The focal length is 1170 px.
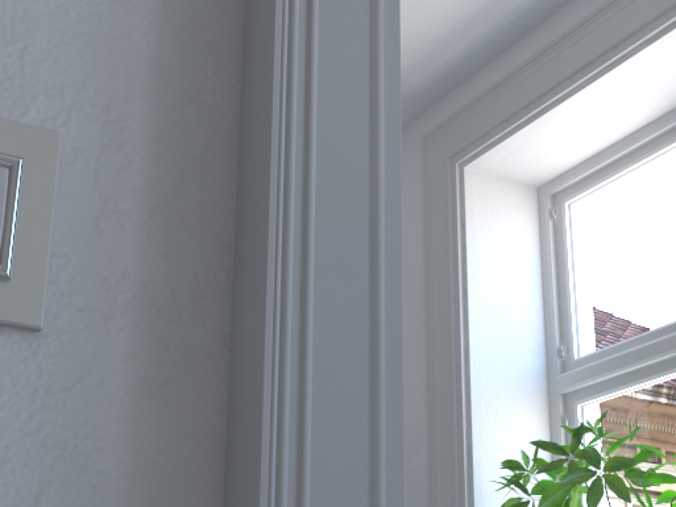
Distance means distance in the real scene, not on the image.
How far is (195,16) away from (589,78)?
99.3 inches

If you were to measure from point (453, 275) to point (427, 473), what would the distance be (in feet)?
1.97

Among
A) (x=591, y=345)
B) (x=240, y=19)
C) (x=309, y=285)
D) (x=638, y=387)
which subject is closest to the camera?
(x=309, y=285)

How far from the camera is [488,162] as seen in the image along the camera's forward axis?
11.9 feet

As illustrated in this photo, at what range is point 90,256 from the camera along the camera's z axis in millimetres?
714

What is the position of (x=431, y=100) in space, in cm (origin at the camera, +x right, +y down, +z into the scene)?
(31, -50, 385)

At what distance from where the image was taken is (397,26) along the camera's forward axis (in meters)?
0.85

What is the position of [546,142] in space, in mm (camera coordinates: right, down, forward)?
(622, -330, 3506)

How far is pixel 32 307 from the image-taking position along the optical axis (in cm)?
68

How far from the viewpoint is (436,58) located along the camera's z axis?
3613 millimetres

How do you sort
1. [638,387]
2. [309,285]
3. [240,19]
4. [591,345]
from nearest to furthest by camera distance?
[309,285], [240,19], [638,387], [591,345]

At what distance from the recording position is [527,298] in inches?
142

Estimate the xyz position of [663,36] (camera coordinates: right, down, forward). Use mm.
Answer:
(822, -548, 2973)

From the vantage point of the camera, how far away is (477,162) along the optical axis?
3630mm

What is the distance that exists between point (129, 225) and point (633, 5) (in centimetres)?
257

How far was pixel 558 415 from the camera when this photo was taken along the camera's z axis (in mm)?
3483

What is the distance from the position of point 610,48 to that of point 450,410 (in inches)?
44.0

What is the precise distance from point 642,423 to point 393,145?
103 inches

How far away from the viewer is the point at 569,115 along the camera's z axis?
11.0 feet

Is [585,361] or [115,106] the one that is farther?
[585,361]

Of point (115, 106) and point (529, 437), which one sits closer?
point (115, 106)

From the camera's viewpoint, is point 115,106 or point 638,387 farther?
point 638,387

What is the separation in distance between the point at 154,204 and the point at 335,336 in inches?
5.6
